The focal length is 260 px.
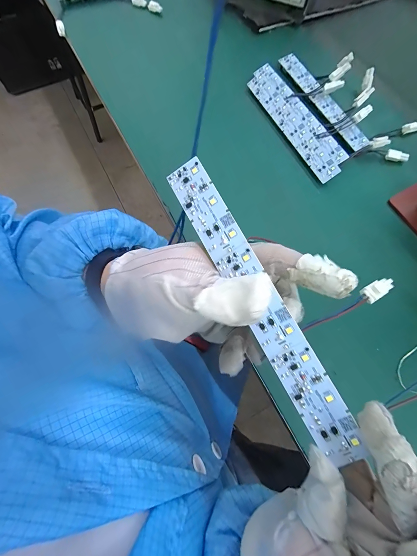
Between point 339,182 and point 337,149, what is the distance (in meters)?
0.043

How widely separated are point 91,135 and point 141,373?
59.17 inches

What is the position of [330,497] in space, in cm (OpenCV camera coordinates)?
(5.9, 10.6, 12.5)

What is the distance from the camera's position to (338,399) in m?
0.138

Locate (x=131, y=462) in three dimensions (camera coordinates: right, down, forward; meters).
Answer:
(-0.051, 0.122, 0.173)

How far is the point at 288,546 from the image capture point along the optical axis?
0.433ft

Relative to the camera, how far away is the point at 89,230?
19.6cm

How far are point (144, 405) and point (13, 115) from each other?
1717mm

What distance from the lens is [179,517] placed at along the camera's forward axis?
6.87 inches

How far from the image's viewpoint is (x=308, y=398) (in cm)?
14.1

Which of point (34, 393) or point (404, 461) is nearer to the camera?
point (404, 461)

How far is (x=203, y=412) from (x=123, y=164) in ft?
4.483

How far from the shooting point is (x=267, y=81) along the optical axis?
0.365 m

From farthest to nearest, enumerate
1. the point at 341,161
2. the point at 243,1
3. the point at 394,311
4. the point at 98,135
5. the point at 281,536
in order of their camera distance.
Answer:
the point at 98,135 > the point at 243,1 > the point at 341,161 > the point at 394,311 > the point at 281,536

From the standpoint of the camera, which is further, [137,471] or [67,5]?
[67,5]

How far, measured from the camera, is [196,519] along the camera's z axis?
186 millimetres

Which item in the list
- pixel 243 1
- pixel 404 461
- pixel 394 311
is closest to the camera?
pixel 404 461

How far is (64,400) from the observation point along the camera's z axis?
0.174 meters

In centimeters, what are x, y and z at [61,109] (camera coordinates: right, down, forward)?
(-74.4, -85.4, 131.4)

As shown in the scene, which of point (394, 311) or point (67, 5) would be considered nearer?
point (394, 311)

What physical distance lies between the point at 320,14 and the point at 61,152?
1.465 metres

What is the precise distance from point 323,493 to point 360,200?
0.311m

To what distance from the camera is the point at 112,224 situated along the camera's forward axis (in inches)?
8.09
